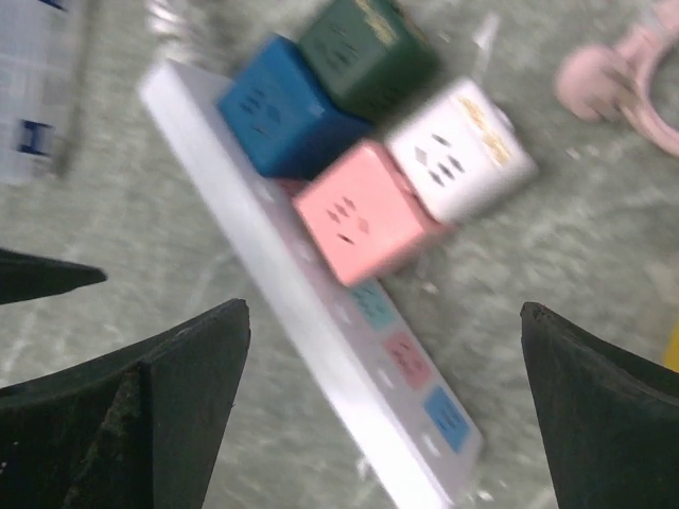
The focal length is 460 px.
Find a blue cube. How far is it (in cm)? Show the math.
Pixel: (294, 133)
Edges: (247, 154), (319, 86)
Apparent size = √((319 - 247)² + (154 - 86)²) = 99 px
Physical size ≈ 5.9 cm
Depth = focal length · physical size / apparent size = 460 · 5.9 / 99 = 27.4 cm
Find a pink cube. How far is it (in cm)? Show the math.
Pixel: (371, 227)
Edges: (321, 251), (408, 182)
Apparent size = √((408 - 321)² + (251 - 182)²) = 111 px
Physical size ≈ 6.3 cm
Depth = focal length · physical size / apparent size = 460 · 6.3 / 111 = 26.1 cm
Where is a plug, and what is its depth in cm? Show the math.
Pixel: (463, 158)
Edges: (426, 105), (492, 201)
Apparent size = √((492 - 426)² + (201 - 105)²) = 116 px
Physical size ≈ 6.1 cm
Depth = focal length · physical size / apparent size = 460 · 6.1 / 116 = 24.2 cm
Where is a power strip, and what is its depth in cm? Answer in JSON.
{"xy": [400, 410], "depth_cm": 24.2}
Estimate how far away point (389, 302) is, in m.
0.309
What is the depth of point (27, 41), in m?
0.359
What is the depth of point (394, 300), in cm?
31.7
